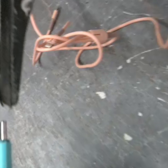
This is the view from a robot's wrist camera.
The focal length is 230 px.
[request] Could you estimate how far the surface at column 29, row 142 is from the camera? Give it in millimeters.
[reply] 321 millimeters
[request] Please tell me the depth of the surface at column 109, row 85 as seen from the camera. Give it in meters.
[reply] 0.314 meters
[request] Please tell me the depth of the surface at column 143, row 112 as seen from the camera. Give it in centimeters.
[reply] 29.7 centimeters
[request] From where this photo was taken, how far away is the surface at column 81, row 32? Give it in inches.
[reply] 13.1 inches
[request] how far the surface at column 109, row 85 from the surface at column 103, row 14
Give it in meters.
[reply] 0.096 meters
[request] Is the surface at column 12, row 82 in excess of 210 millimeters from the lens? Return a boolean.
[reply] False
